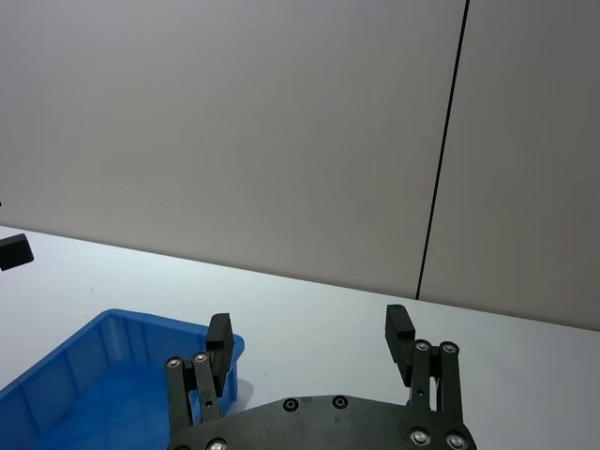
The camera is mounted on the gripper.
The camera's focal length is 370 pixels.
Say the depth of the point at (348, 262). I need it in cm. No need to be exact. ~61 cm
Could you check if the point at (298, 17) is closer to the camera than 34 cm? no
Report the depth value at the point at (164, 301). I need it in cm. No need to be exact. ~57 cm
Tell me the distance from the camera to the point at (268, 288). I need it in cm. No need to be exact. ~61 cm
